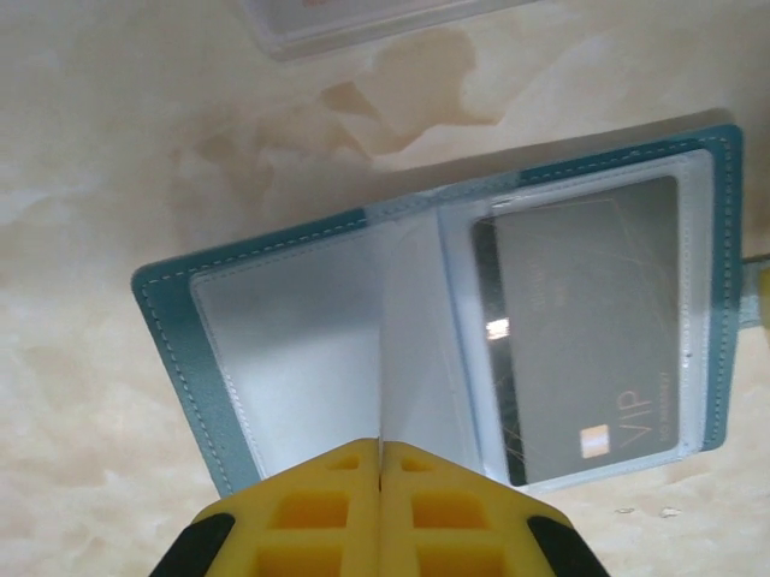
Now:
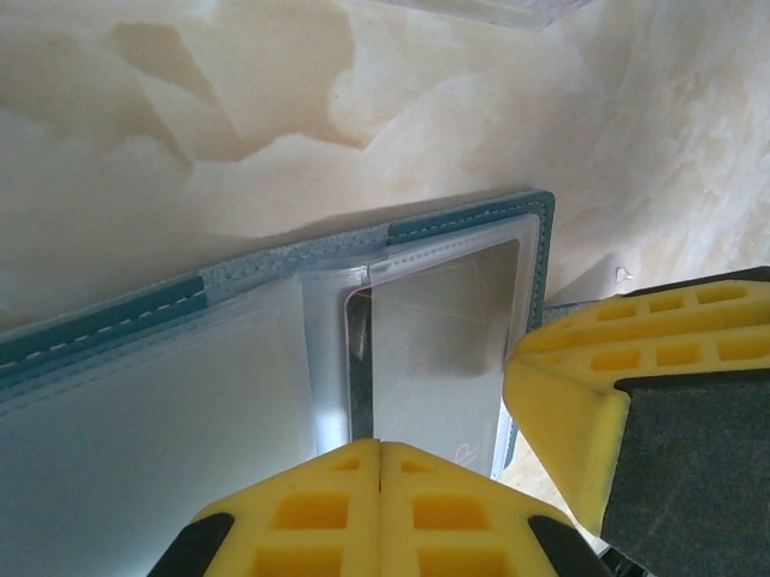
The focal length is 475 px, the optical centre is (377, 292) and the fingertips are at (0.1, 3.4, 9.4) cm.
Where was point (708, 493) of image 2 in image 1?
out of view
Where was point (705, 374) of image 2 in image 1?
out of view
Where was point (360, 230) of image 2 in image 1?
[491, 175]
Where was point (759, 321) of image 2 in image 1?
out of view
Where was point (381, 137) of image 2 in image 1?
[511, 112]
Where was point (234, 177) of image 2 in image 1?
[399, 161]
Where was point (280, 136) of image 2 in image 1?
[427, 129]
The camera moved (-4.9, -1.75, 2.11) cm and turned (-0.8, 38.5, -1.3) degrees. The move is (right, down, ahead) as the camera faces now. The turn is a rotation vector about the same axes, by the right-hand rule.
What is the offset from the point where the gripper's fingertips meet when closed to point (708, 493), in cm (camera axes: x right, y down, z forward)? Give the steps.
In image 1: out of view, so can't triangulate
Estimated depth: about 8.5 cm
Right of the camera = (x - centre x) * depth / focal length = (708 - 377) * 8.5 / 475 = 5.9 cm
Down from the camera = (y - centre y) * depth / focal length = (493 - 292) * 8.5 / 475 = 3.6 cm
From the fingertips = (right, down, depth) - fingertips = (5.9, 3.6, 8.5) - (0.1, 3.4, 9.4) = (5.8, 0.2, -0.9) cm
Would the fingertips close on that exact spot? no
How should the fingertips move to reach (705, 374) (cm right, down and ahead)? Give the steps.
In image 1: out of view, so can't triangulate
Estimated depth: about 8.5 cm
Right of the camera = (x - centre x) * depth / focal length = (705 - 377) * 8.5 / 475 = 5.9 cm
Down from the camera = (y - centre y) * depth / focal length = (374 - 292) * 8.5 / 475 = 1.5 cm
From the fingertips = (right, down, depth) - fingertips = (5.9, 1.5, 8.5) - (0.1, 3.4, 9.4) = (5.8, -1.9, -0.9) cm
Would the fingertips close on that exact spot? no
